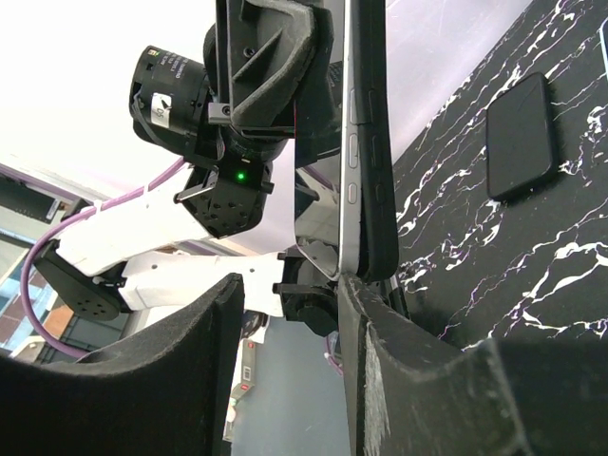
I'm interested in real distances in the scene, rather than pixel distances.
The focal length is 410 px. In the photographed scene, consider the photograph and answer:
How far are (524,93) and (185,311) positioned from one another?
0.482 metres

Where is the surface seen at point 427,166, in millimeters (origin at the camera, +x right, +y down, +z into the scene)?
(179, -89, 596)

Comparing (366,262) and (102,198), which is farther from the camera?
(102,198)

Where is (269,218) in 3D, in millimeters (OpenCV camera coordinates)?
(-66, -17, 797)

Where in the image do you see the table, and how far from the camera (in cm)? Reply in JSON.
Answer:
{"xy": [572, 247], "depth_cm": 34.0}

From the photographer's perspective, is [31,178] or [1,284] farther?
[1,284]

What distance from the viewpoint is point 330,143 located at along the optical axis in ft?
0.503

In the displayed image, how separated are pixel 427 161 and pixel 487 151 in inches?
5.28

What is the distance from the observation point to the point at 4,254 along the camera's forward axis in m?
2.709

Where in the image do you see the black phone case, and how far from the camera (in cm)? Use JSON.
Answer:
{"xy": [374, 142], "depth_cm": 13.4}

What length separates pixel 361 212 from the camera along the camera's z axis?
140mm

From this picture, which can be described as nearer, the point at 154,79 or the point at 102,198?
the point at 154,79

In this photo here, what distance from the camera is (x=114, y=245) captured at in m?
0.435

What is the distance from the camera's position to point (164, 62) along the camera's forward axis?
0.958 feet

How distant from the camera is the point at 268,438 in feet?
2.205

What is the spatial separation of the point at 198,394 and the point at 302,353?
629mm

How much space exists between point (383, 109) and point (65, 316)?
254.5 cm

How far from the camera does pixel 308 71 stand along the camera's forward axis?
0.573 ft

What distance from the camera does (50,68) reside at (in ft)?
2.031
